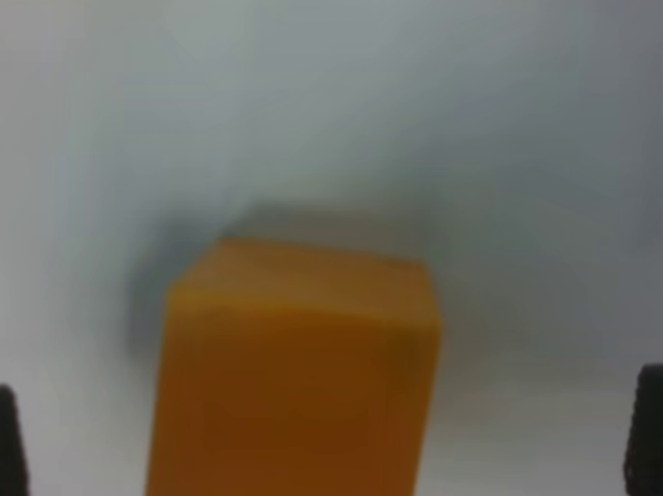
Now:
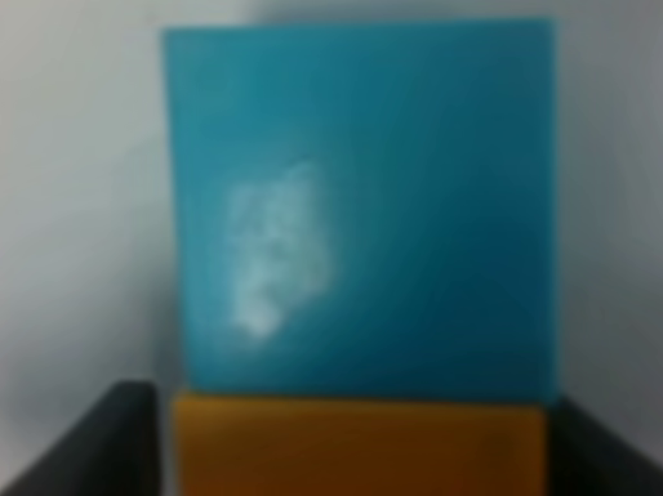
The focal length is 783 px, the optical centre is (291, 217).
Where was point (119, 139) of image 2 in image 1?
out of view
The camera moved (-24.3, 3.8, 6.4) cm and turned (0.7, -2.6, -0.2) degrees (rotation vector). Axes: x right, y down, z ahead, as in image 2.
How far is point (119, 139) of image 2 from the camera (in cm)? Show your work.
Match in image 1: out of view, so can't triangulate
Estimated depth ≈ 12.9 cm
